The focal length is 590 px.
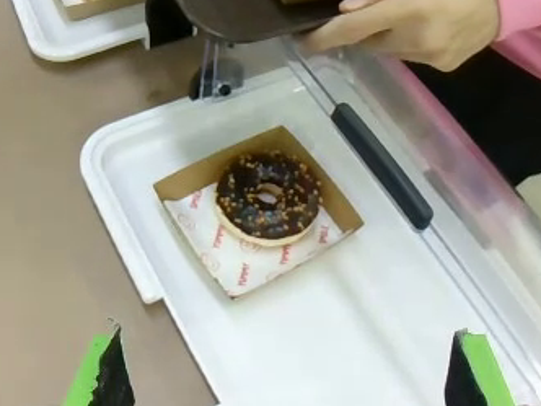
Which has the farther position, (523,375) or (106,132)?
(106,132)

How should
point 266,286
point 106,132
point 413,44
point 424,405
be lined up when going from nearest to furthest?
point 413,44 → point 424,405 → point 266,286 → point 106,132

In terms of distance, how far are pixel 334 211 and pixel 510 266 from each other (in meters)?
0.18

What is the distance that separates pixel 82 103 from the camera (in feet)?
1.93

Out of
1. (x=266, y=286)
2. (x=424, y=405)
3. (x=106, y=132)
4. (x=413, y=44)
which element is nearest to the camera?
(x=413, y=44)

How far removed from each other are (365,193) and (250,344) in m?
0.19

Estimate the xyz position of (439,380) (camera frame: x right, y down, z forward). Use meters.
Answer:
(0.143, 0.152, 0.474)

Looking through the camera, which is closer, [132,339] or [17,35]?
[132,339]

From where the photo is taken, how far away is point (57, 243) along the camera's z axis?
0.50 meters

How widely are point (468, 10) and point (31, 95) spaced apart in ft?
1.47

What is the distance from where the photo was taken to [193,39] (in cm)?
65.6

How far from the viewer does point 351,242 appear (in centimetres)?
53.5

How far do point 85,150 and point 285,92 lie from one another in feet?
0.71

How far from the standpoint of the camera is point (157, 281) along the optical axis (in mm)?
469

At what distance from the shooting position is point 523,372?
0.49 m

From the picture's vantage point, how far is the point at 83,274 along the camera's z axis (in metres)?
0.49

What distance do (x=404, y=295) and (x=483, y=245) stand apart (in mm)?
98

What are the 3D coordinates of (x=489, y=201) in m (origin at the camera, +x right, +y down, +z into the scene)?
(0.219, -0.001, 0.565)

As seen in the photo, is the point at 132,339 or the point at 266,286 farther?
the point at 266,286

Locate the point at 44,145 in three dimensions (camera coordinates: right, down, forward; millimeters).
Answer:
(-223, -55, 554)

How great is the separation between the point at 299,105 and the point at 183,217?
0.590ft

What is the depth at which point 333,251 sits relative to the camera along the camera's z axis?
527 millimetres

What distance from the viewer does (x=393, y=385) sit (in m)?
0.47
